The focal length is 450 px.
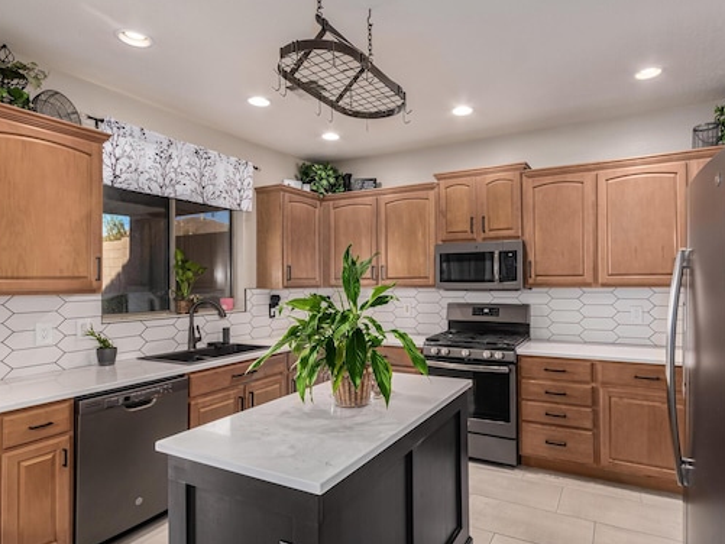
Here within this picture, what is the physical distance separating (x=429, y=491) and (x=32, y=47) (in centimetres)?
312

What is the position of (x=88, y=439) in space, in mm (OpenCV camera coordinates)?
(-1404, 866, 2409)

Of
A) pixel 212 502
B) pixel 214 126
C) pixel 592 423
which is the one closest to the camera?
pixel 212 502

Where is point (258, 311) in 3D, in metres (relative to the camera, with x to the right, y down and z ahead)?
(-0.98, 0.38, 4.33)

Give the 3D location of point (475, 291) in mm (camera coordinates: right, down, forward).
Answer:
(1047, 181, 4020)

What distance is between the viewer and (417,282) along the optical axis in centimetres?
414

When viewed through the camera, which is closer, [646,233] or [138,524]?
[138,524]

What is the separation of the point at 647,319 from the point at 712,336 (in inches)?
105

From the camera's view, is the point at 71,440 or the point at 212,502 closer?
the point at 212,502

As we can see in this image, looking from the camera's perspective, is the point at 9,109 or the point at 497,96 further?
the point at 497,96

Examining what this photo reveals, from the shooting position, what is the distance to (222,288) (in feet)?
13.7

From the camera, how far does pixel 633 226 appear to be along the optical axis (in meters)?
3.19

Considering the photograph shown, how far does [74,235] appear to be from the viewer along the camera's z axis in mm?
2647

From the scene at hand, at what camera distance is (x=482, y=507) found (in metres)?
2.77

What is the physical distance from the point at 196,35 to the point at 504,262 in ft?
8.69

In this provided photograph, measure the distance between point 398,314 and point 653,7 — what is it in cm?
322

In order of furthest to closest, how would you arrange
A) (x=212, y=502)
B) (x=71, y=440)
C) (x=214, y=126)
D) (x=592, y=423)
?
(x=214, y=126) → (x=592, y=423) → (x=71, y=440) → (x=212, y=502)

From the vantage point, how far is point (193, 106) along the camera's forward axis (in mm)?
3444

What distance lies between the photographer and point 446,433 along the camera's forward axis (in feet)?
6.50

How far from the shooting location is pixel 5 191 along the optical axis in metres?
2.38

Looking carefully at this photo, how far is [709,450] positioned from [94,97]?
12.1 feet

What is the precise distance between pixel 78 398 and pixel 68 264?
75 centimetres

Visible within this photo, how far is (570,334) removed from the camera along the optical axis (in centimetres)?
370
